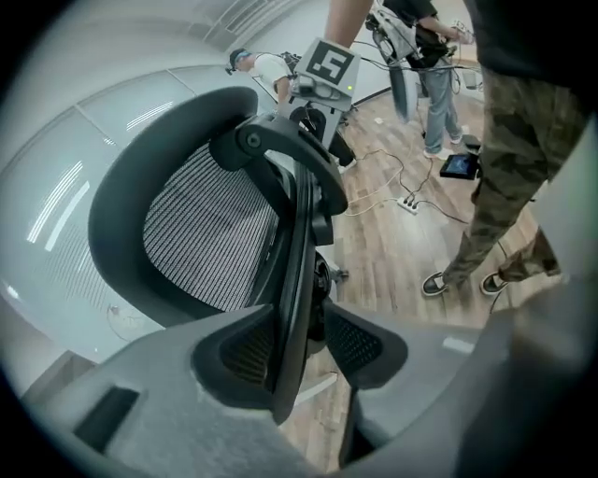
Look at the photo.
Estimate the distance from the camera to point (x=403, y=260). I need it in inches. No need to be exact.
~31 in
For point (x=338, y=242) and point (x=422, y=258), how much farther from the camera is the first in inches? No need to be exact.
~17 in
Check if point (x=331, y=124) is closer to camera than point (x=399, y=301).
yes
distance camera point (x=356, y=216)
I need it in inches. No need to be exact.
~45 in
what is distance of point (x=379, y=157) to the camera
I need it in inches. No need to be exact.
~49 in
Estimate, in the real 3D scene, the distance from point (x=331, y=124) to point (x=356, y=216). I need it in inches. No need to be exact.
~41 in
